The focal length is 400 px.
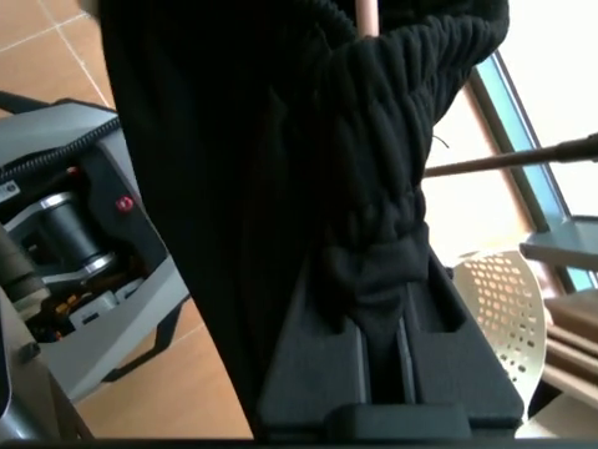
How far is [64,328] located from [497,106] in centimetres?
126.6

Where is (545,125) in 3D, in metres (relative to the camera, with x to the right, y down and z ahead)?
(0.794, -0.320, 1.219)

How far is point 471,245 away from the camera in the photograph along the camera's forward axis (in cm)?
121.8

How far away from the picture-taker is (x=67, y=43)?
1009mm

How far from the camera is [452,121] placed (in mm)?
1142

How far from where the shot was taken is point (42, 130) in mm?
863

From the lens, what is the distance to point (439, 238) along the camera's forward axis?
47.40 inches

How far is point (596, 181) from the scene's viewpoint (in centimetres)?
115.6

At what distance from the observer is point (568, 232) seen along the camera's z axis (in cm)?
114.4

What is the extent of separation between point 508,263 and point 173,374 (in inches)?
36.49

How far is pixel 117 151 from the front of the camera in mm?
902

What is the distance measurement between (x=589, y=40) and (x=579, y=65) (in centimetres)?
7.6

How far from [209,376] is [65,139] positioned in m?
0.67

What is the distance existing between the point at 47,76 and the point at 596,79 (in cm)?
138.6

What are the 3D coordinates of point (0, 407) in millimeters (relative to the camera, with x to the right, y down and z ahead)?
(-185, 114, 264)

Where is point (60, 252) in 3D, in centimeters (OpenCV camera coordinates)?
(-49.9, 5.9, 88.4)

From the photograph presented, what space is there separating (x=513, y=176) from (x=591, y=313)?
1.498ft

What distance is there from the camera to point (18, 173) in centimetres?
84.3
